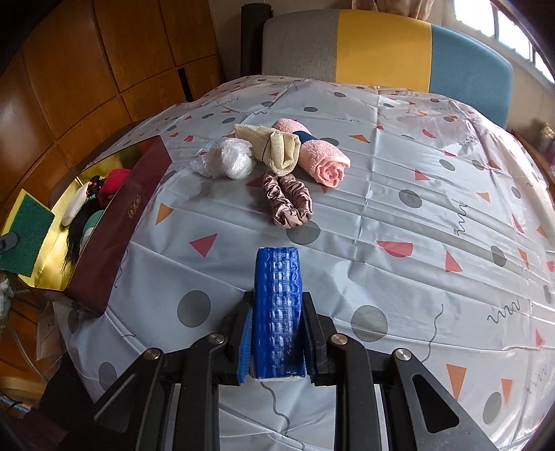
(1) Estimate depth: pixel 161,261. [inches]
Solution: 7.3 in
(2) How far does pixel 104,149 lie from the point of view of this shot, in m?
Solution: 0.542 m
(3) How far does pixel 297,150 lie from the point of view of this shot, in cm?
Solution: 20.8 cm
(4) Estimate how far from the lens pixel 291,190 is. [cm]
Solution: 20.7 cm
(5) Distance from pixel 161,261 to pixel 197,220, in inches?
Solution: 2.2 in
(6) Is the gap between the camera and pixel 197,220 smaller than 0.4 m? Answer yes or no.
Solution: yes
